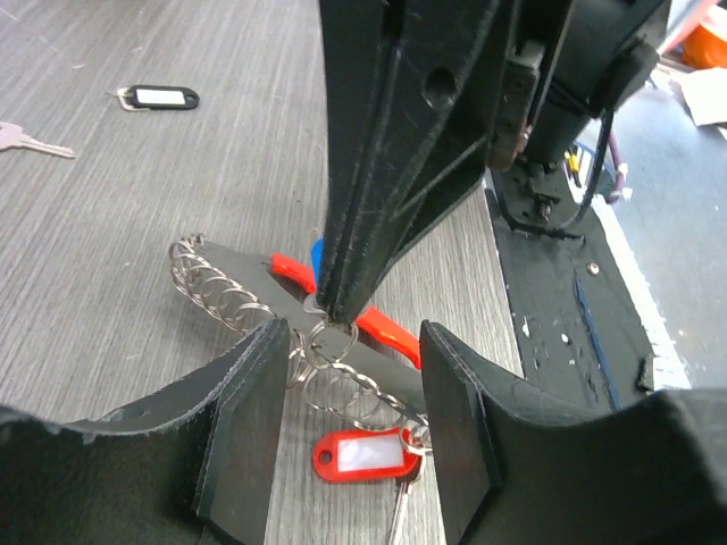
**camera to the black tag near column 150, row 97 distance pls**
311 mm.

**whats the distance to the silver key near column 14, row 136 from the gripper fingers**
255 mm.

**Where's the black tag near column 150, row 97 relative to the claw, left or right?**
Left.

